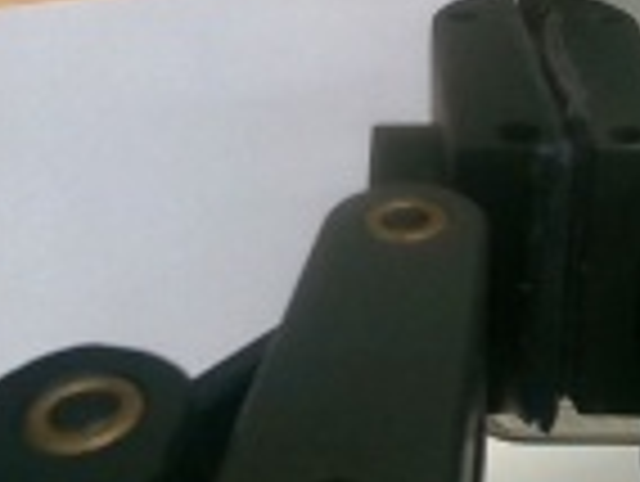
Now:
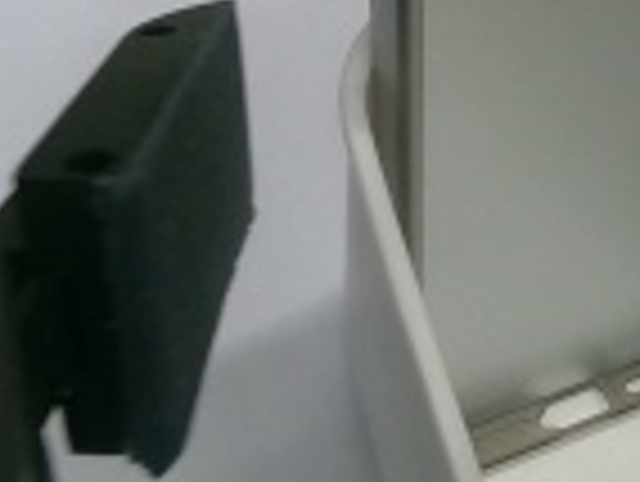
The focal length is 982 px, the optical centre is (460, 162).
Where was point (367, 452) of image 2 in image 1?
out of view
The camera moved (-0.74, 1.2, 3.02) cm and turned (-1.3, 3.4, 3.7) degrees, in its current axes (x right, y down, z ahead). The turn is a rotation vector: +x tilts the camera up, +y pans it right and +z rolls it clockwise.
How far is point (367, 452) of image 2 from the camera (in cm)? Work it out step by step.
Same point in image 1: out of view, so can't triangulate
Depth by eye: about 19.3 cm
